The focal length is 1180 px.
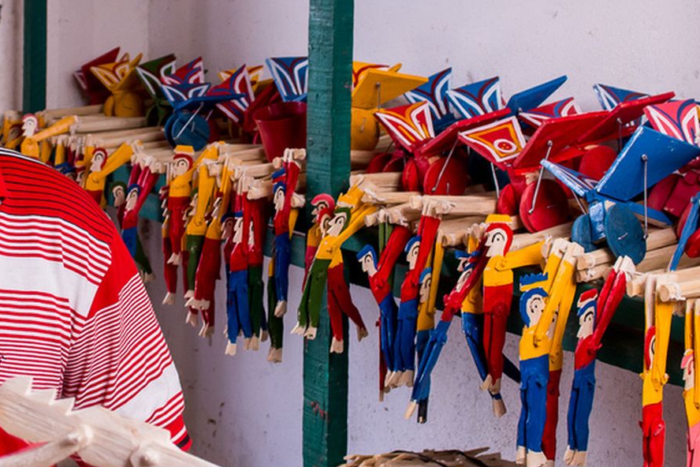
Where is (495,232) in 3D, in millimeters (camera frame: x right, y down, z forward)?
(239, -3, 1968)

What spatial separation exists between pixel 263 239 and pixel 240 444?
5.30ft

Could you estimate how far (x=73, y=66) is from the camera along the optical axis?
412cm

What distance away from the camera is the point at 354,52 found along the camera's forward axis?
326cm

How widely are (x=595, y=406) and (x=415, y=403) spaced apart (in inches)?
26.0

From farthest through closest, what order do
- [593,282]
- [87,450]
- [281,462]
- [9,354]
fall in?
[281,462]
[593,282]
[9,354]
[87,450]

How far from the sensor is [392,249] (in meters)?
2.21

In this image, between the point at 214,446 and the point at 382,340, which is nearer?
the point at 382,340

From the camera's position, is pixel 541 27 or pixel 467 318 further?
pixel 541 27

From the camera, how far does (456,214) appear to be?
85.1 inches

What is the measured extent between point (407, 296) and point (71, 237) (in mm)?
707

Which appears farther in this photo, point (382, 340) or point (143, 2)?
point (143, 2)

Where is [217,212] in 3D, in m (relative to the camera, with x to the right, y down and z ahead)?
(-0.30, -0.05, 2.68)

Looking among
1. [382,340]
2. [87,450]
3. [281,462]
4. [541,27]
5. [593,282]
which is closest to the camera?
[87,450]

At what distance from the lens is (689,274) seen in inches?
69.8

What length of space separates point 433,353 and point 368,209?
33 cm

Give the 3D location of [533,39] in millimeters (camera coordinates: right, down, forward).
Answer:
(434, -463, 2811)

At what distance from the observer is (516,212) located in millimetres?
2110

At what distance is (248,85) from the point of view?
3.20 metres

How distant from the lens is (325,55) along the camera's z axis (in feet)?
8.06

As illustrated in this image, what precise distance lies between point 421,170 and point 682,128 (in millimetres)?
509

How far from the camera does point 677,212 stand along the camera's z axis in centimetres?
203

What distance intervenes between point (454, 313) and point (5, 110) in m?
2.48
